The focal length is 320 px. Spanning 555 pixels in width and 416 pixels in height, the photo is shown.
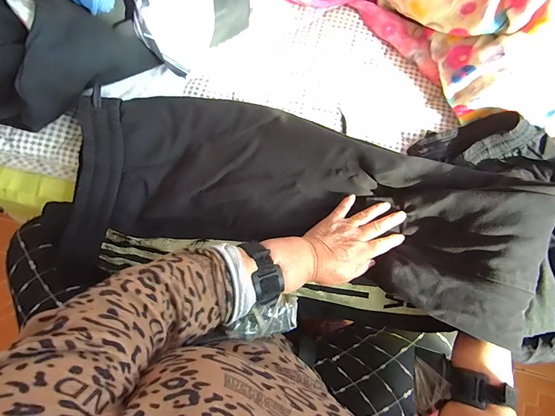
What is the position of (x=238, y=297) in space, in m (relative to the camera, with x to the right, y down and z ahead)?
(-0.037, 0.088, 0.317)

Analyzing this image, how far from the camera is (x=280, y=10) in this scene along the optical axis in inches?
20.48

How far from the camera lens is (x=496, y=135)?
0.419m

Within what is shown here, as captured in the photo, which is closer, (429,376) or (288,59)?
(429,376)

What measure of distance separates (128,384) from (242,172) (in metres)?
0.280

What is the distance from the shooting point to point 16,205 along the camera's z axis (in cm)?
49.4

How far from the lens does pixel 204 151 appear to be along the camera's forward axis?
0.454m

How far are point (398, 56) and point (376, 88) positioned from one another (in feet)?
0.215

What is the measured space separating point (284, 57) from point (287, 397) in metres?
0.459

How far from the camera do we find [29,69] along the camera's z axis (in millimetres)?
389

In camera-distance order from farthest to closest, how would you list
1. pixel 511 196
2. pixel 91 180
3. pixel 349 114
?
pixel 349 114, pixel 91 180, pixel 511 196

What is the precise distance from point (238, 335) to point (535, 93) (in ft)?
1.558

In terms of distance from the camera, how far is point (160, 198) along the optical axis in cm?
44.1

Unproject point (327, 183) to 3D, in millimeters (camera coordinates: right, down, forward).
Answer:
(72, -34, 441)

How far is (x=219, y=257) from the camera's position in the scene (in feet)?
1.059

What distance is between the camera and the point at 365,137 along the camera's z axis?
477 mm

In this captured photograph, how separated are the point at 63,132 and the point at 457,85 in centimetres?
56.3

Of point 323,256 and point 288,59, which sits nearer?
point 323,256

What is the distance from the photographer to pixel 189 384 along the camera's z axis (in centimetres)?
23.3

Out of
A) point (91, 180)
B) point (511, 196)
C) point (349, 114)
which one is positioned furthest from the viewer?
point (349, 114)

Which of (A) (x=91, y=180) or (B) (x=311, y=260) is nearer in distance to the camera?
(B) (x=311, y=260)

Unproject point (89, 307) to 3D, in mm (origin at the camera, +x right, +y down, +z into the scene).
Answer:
(-139, 75, 252)
